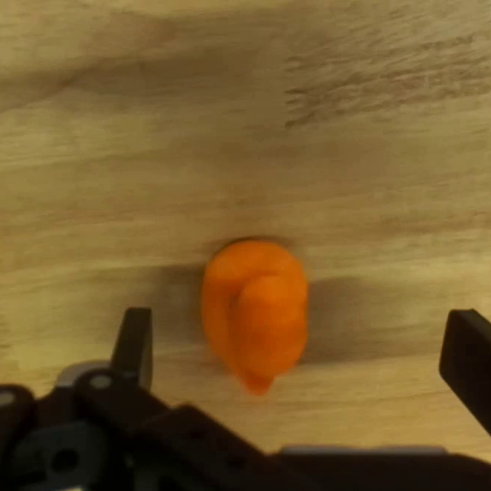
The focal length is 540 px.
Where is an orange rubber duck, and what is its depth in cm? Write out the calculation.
Pixel: (254, 280)
Opposite edges: (201, 316), (306, 317)
Size in the image = sqrt((306 - 201)^2 + (317 - 316)^2) = 105 px
Real size: about 3.6 cm
Distance from the camera = focal length * real size / size in the image = 540 * 3.6 / 105 = 18.5 cm
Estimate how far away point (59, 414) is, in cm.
11.1
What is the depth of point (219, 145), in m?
0.19
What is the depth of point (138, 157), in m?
0.19
